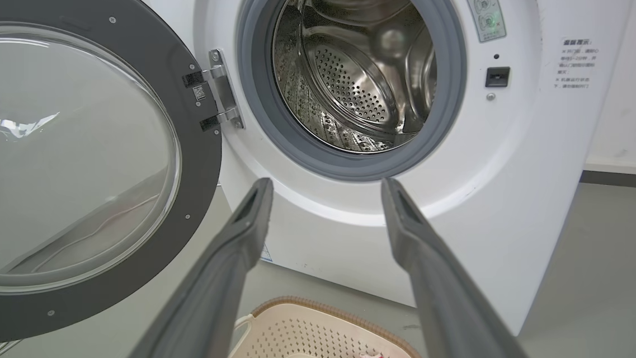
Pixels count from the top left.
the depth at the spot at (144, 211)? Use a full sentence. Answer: The spot at (144, 211) is at a depth of 17.5 inches.
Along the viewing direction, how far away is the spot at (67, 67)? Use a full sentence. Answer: The spot at (67, 67) has a depth from the camera of 13.2 inches.
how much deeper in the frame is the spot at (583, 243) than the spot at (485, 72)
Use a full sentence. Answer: With the spot at (485, 72) set to zero depth, the spot at (583, 243) sits at 13.7 inches.
